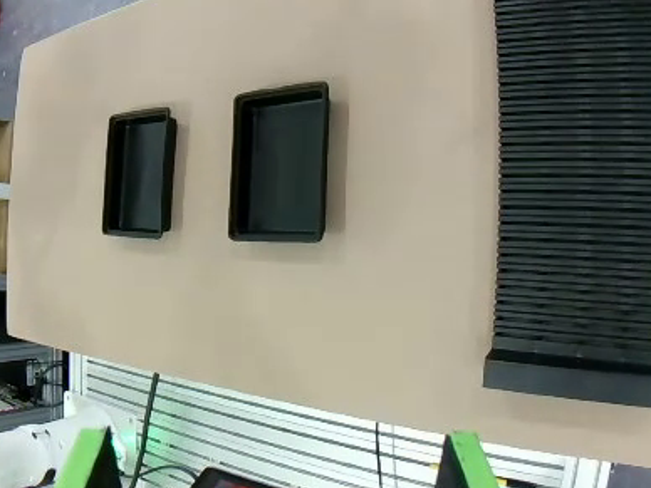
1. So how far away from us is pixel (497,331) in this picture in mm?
583 mm
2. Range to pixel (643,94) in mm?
513 mm
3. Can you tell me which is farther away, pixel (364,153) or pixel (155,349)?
Pixel (155,349)
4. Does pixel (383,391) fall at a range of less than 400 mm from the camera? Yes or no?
No
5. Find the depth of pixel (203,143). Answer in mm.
822 mm
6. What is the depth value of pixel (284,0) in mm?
759 mm
